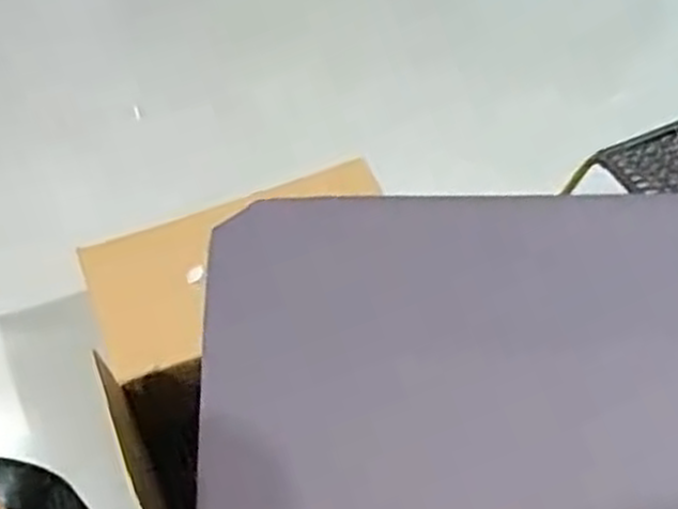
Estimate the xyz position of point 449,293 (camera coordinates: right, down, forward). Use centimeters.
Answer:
(6.3, 2.2, 45.7)

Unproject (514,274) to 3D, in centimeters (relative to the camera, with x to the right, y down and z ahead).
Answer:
(9.8, 1.1, 45.0)

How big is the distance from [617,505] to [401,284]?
0.16 m

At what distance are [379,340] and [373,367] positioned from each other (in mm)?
16

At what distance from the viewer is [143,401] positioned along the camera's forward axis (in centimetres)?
86.2

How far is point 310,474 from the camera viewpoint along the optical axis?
1.528 feet

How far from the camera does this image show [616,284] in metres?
0.46

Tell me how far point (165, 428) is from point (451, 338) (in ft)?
1.61

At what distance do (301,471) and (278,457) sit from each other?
1.5 centimetres

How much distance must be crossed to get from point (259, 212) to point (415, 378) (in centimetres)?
14.5

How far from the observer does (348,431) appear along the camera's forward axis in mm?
467

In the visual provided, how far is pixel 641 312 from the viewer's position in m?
0.46

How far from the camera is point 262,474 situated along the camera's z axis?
462mm

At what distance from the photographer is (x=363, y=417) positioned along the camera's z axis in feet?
1.53

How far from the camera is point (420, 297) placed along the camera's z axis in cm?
45.6

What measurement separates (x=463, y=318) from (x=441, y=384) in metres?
0.04

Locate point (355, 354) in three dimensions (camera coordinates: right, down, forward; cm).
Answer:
(1.0, 5.7, 46.1)

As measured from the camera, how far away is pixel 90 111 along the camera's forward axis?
2.00 m
